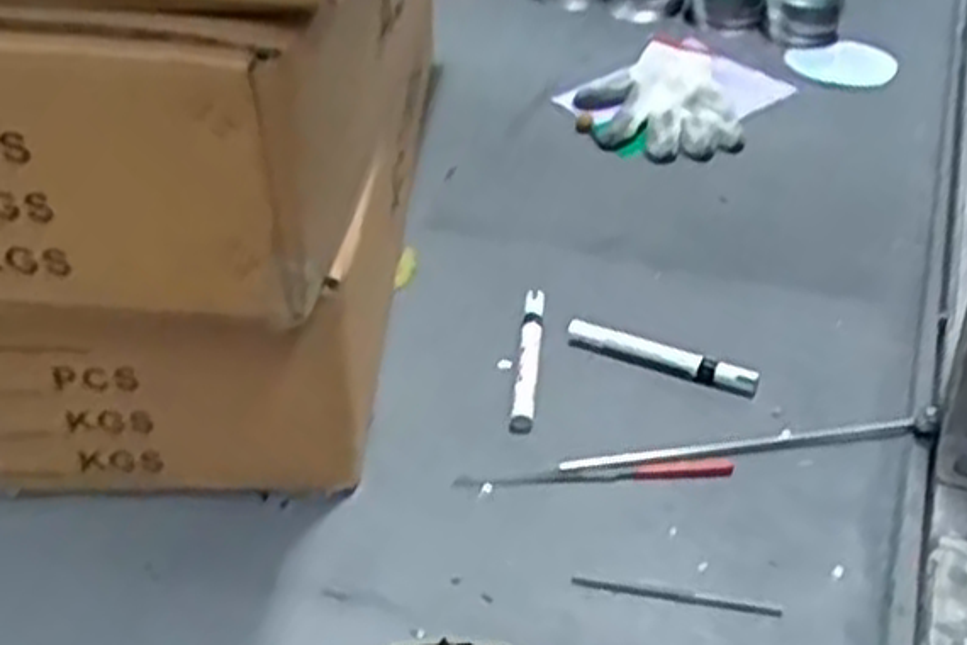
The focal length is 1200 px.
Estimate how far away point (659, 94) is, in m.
1.169
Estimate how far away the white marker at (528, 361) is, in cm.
85.0
